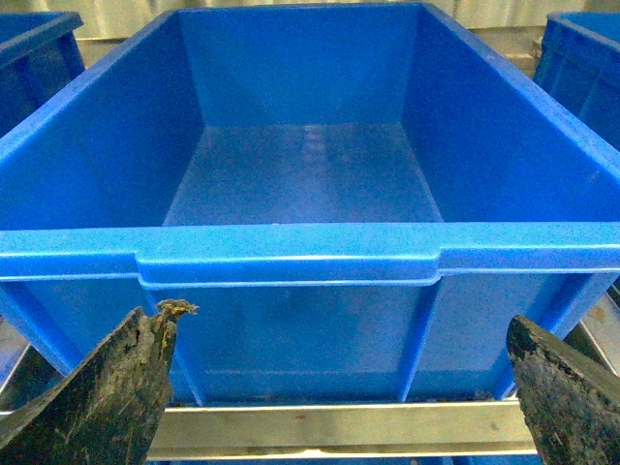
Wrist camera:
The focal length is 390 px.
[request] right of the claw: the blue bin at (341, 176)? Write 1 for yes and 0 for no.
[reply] 1
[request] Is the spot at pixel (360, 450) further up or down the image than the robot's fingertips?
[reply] down
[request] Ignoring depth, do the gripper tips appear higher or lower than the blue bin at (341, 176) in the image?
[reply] lower
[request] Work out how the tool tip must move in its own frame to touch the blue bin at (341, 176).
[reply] right 3.1 cm / down 11.4 cm / forward 39.7 cm
